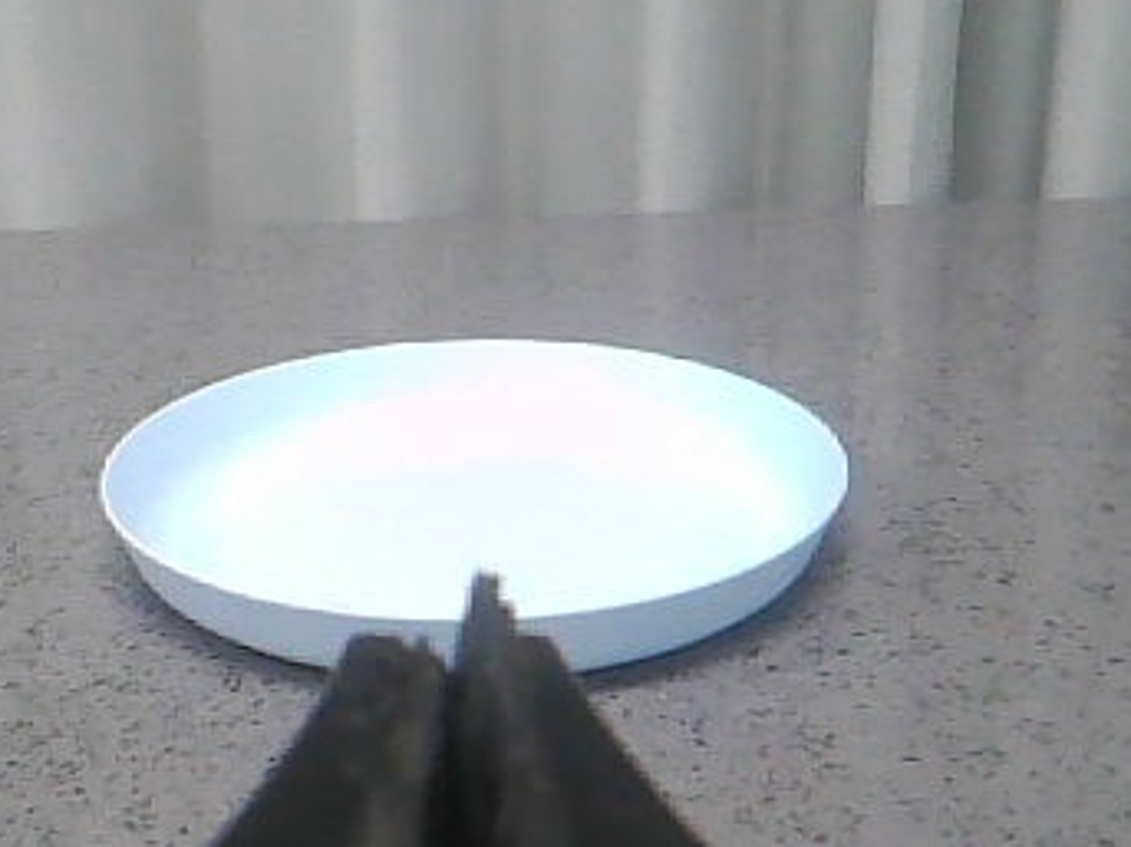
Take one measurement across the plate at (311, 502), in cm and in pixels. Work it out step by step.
Actual span ≈ 17.4 cm
Edge pixels: (103, 498), (835, 507)
Apparent span = sqrt((835 - 103)^2 + (507 - 498)^2) = 732 px
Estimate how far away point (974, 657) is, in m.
0.341
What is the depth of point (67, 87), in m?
0.725
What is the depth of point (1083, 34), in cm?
74.2
